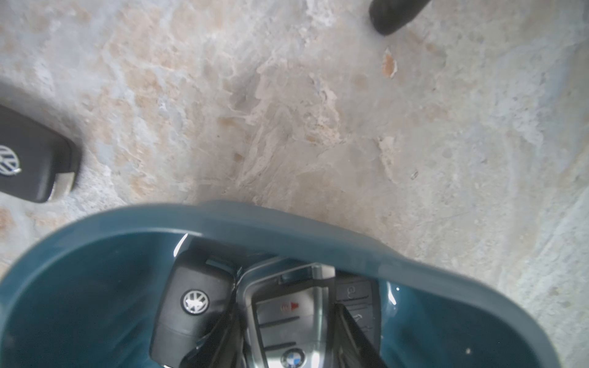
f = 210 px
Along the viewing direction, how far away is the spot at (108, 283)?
It's about 7.9 centimeters away.
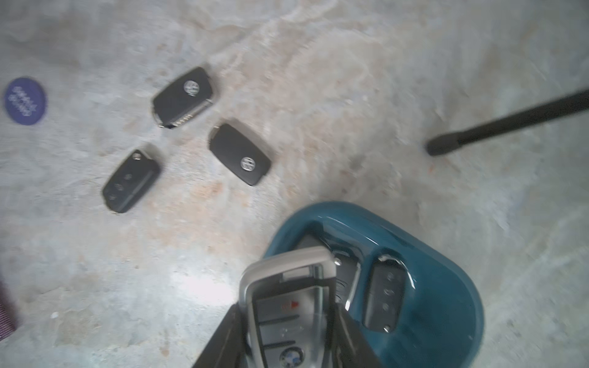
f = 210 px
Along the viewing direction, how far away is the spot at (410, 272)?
It's about 20.7 centimeters away.
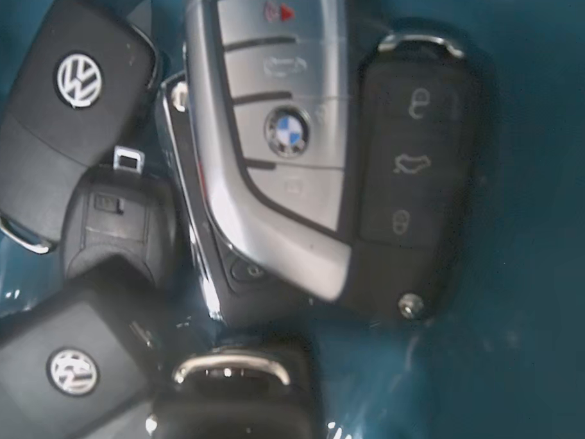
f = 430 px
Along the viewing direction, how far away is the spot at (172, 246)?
It's about 11.6 centimeters away.
